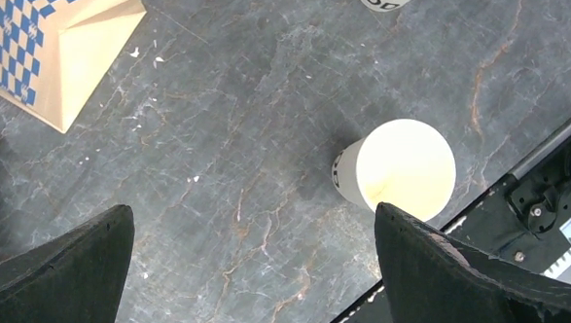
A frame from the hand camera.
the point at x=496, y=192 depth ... 19.6 inches.
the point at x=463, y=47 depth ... 19.6 inches.
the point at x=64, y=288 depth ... 3.6 inches.
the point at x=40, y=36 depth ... 12.2 inches.
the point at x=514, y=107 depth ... 20.0 inches.
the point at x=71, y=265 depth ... 3.8 inches.
